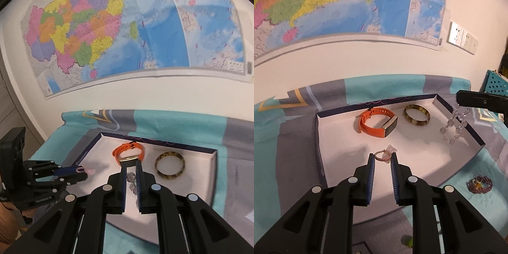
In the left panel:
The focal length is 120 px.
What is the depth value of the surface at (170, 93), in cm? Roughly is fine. about 27 cm
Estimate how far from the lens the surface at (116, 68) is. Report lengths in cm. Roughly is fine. about 30 cm
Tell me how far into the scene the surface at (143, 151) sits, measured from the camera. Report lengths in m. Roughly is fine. about 0.26 m
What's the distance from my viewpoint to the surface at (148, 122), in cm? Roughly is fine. about 33 cm
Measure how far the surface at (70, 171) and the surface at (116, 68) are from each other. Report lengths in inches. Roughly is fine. about 11 in
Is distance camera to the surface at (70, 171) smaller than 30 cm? yes
